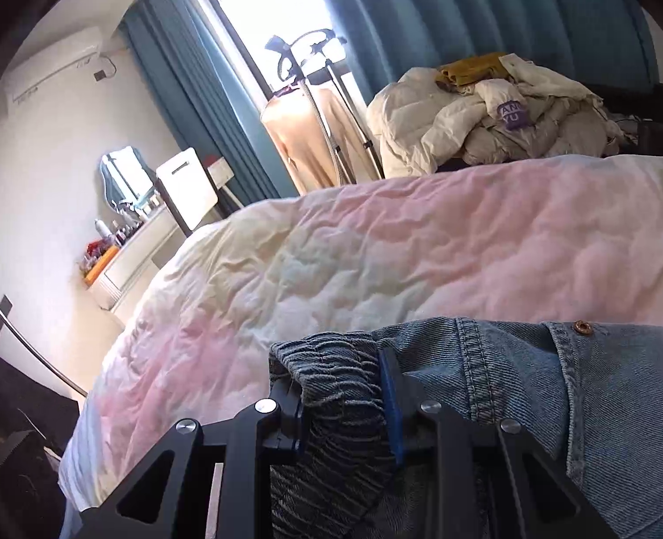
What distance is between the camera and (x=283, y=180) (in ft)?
5.333

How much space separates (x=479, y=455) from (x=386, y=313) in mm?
215

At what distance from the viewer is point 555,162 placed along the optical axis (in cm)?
26.8

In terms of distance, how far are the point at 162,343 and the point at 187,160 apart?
1.092 meters

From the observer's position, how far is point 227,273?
0.426m

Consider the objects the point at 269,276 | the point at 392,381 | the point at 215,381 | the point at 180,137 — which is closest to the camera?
the point at 392,381

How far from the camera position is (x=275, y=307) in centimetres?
34.5

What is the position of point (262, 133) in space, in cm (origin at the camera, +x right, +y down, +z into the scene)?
(-42.1, -82.5, 145.5)

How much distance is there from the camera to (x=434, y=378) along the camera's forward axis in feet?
0.418

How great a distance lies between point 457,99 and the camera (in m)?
0.720

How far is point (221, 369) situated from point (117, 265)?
3.779 ft

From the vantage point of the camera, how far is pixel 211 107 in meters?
1.376

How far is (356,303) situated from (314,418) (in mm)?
215

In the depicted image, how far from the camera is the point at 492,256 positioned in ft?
0.826

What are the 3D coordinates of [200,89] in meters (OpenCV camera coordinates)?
(-0.850, -1.157, 1.298)

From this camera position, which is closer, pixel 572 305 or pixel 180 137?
pixel 572 305

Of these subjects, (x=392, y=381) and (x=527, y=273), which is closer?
(x=392, y=381)

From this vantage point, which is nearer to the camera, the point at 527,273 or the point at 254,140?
the point at 527,273

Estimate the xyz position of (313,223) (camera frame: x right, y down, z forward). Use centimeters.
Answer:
(-2.9, -7.3, 42.0)

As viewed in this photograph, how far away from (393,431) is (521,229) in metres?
0.281

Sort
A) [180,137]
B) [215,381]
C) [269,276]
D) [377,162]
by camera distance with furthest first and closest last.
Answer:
[180,137] → [377,162] → [269,276] → [215,381]

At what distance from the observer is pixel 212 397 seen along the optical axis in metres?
0.276

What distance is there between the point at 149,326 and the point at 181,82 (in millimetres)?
1735
